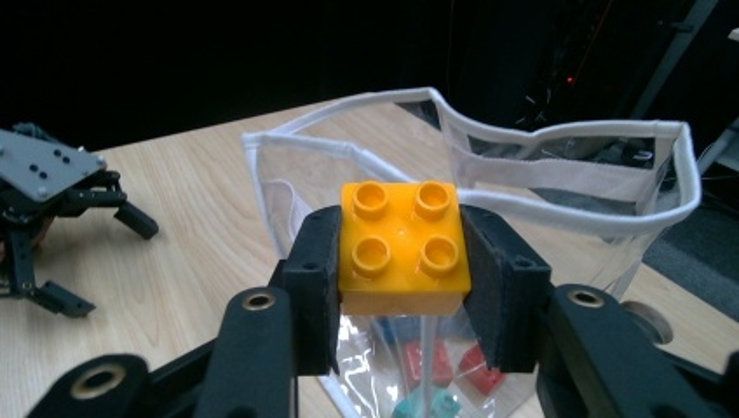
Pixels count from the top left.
For this image, determine the depth of the bag at (560, 175). Answer in cm. Number only.
Answer: 30.0
Estimate depth: the orange four-stud brick at (401, 249). Answer in cm. Number only.
Answer: 9.7
In this picture, how far from the camera is the point at (591, 180)? Answer in cm. Number only.
Answer: 29.2
Which of the point at (68, 216) and the point at (513, 117) is at the front, depth-wise?
Answer: point at (68, 216)
Please give distance of the orange four-stud brick at (401, 249) from the bag at (560, 175). Answer in cm. Number only.
Answer: 25.1
